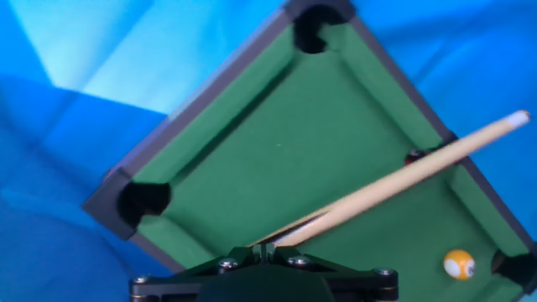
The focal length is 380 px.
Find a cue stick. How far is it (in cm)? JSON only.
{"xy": [403, 175], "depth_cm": 29.0}
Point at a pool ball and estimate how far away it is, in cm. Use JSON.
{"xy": [457, 264], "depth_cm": 33.2}
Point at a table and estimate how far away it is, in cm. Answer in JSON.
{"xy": [277, 143], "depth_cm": 29.5}
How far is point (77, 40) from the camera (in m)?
0.297
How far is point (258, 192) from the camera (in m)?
0.301
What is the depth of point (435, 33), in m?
0.356
